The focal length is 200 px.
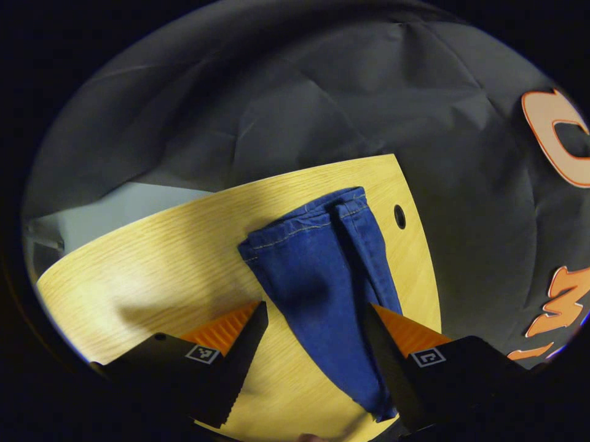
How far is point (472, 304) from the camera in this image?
0.383m

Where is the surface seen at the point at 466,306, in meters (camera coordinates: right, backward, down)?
(0.558, -0.405, 0.327)

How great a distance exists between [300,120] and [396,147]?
294 mm

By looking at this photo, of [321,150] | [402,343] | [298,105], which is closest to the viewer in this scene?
[402,343]

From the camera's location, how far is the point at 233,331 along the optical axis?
0.324ft

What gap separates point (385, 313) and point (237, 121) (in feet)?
2.117

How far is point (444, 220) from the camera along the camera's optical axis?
0.425 metres

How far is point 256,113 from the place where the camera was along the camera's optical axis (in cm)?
50.8

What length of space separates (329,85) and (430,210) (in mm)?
485

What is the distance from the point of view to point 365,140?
509mm

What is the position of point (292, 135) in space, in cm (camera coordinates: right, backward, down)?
(-1.5, -56.6, -30.3)

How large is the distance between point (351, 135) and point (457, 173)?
32.5 cm

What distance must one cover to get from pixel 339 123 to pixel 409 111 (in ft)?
0.679

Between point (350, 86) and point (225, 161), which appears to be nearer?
point (350, 86)

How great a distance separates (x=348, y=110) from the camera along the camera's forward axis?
0.455 m

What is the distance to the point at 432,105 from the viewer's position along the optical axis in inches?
12.51

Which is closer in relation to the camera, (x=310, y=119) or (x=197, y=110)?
(x=197, y=110)

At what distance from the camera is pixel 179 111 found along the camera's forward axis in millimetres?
337

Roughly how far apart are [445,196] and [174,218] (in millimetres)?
561

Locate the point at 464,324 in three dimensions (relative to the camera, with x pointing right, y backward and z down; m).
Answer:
(0.600, -0.413, 0.432)

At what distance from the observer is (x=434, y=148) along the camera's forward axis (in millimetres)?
378

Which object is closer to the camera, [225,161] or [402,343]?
[402,343]

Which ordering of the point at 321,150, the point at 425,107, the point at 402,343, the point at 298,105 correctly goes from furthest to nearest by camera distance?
the point at 321,150 > the point at 298,105 > the point at 425,107 > the point at 402,343
